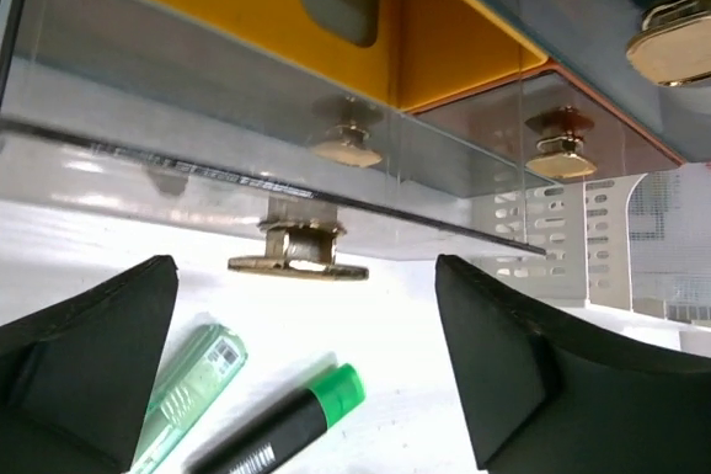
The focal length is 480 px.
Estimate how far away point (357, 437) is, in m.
0.296
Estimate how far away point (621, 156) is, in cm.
26.7
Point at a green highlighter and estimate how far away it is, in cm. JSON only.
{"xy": [282, 438], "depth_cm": 24.6}
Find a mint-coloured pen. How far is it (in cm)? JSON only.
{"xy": [180, 409], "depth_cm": 21.7}
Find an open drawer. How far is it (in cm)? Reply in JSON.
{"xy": [208, 83], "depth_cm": 21.0}
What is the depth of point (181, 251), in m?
0.238
